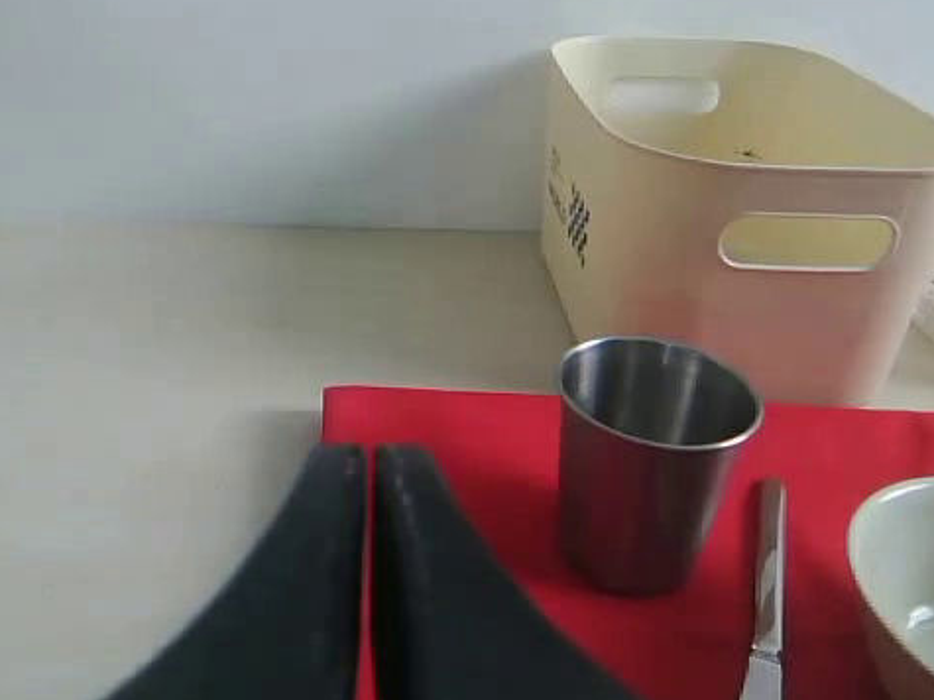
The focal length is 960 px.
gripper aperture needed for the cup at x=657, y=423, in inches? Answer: 2.5 in
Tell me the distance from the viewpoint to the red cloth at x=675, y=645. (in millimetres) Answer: 362 mm
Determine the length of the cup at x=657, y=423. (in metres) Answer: 0.103 m
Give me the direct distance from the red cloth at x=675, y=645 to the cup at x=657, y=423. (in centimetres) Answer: 9.5 cm
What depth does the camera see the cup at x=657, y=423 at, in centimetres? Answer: 42.3 cm
